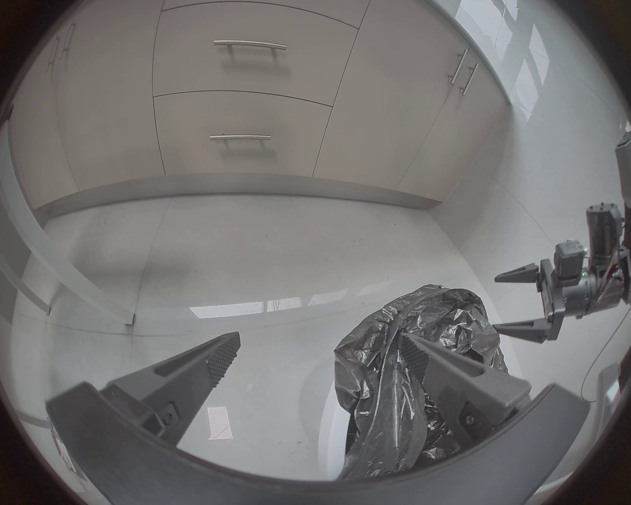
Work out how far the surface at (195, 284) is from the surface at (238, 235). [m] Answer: 0.177
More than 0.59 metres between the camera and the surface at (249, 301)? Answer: no
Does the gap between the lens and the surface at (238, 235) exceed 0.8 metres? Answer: no
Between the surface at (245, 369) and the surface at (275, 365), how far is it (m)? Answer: 0.058
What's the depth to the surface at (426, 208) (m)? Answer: 0.927
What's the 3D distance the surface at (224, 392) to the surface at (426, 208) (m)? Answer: 1.220
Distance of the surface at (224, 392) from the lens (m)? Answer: 0.227
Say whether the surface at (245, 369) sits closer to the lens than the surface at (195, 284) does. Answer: yes
